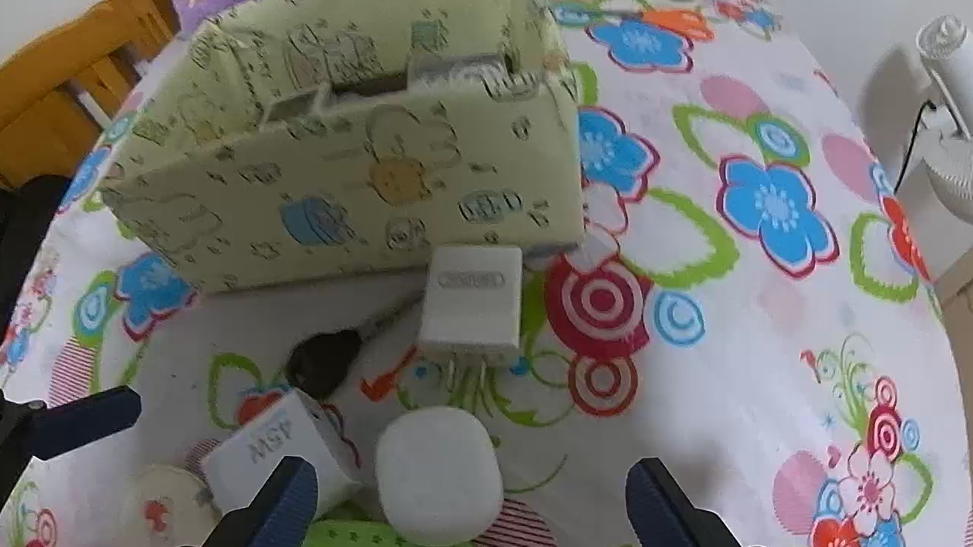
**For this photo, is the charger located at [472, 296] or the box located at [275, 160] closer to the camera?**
the box

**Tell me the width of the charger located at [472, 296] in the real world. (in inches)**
around 1.5 inches

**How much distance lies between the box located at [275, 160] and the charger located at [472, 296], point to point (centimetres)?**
around 9.3 centimetres

